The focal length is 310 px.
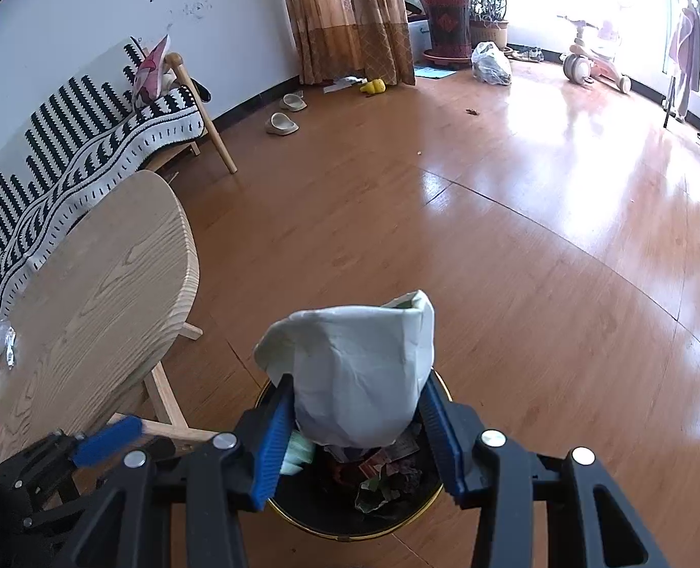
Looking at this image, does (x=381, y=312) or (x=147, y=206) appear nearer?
(x=381, y=312)

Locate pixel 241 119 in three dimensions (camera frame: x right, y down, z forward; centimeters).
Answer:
(-71.3, -109.0, 177.6)

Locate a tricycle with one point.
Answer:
(592, 68)

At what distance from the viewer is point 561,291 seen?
61.4 centimetres

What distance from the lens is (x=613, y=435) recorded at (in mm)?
397

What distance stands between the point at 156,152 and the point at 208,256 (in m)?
0.49

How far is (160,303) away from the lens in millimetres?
231

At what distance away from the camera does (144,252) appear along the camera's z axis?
289mm

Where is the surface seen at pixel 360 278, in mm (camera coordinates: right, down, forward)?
(26, -14, 767)

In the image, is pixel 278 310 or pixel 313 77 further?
pixel 313 77

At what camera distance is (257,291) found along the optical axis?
0.82m

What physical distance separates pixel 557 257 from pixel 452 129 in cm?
73.7

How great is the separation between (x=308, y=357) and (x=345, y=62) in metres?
2.18

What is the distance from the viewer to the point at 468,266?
2.344 feet

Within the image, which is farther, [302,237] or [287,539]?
[302,237]

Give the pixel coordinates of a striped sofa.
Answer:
(77, 150)

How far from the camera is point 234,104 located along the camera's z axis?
173.6cm

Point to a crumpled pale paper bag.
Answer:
(358, 363)

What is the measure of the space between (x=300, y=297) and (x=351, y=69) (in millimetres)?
1746

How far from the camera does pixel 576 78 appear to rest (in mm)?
1353
